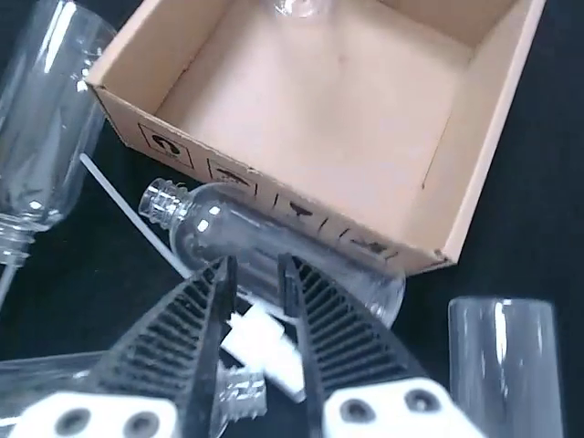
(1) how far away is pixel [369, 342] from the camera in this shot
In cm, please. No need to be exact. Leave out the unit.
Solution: 9
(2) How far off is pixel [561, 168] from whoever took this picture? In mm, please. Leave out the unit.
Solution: 222
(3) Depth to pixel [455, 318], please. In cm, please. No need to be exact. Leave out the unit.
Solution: 19
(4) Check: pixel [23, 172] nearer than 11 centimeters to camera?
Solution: no
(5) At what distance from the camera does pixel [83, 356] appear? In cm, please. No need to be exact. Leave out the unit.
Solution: 18
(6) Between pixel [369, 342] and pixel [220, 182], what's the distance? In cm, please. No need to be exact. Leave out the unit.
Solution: 11
